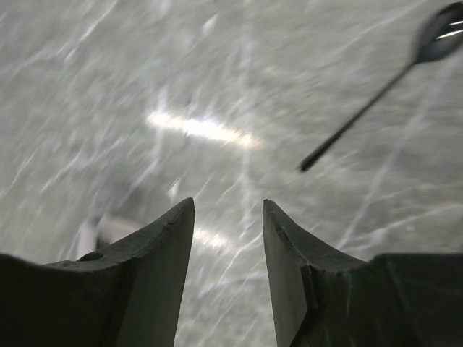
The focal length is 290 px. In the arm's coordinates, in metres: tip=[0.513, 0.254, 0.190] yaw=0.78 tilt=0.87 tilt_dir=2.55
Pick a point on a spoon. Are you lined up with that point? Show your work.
Spoon: at (439, 37)
Where the gripper would land if lowered straight down: (268, 184)
Gap right in the image ≈ 0.159 m
Gap up in the image ≈ 0.139 m
Image right, in the arm's axes = (cos(yaw), sin(yaw)) = (cos(0.78), sin(0.78)) = (0.711, 0.703)
Image up, in the arm's axes = (-sin(yaw), cos(yaw)) = (-0.703, 0.711)
Move = gap right * image right + gap up * image up = 0.159 * (0.711, 0.703) + 0.139 * (-0.703, 0.711) = (0.015, 0.211) m
Goal = tip + move = (0.513, 0.254) + (0.015, 0.211) = (0.528, 0.465) m
Length of the move = sqrt(0.015^2 + 0.211^2) = 0.212 m
Lined up (within 0.02 m)? 0.212 >= 0.02, so no
